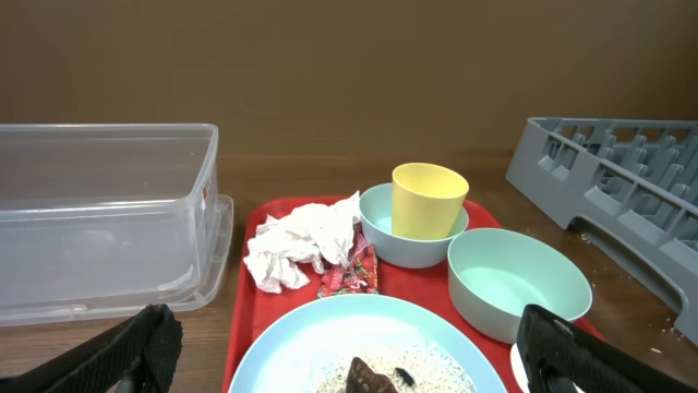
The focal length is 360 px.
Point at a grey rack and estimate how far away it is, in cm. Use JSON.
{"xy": [604, 170], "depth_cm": 41.7}
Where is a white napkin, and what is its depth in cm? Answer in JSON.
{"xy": [311, 235], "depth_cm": 36.4}
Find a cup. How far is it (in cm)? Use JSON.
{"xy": [430, 216], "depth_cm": 34.0}
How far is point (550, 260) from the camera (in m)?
0.333
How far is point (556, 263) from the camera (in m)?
0.327
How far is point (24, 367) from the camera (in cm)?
25.6
